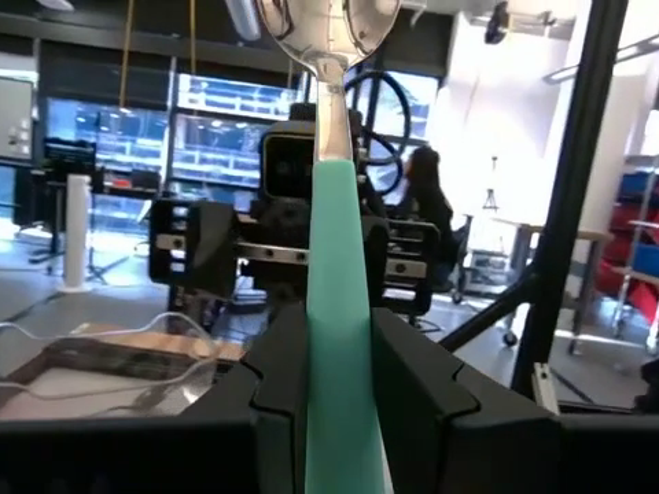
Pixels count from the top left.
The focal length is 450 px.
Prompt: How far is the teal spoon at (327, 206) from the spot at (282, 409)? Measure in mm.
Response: 65 mm

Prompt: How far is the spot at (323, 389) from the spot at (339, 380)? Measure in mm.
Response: 4 mm

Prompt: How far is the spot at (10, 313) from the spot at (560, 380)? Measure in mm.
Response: 3546 mm

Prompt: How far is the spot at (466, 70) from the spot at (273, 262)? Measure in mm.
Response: 4788 mm

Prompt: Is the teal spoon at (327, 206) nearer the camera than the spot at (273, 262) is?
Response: Yes

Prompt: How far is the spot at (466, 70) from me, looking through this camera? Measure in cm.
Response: I'd say 451.7 cm.

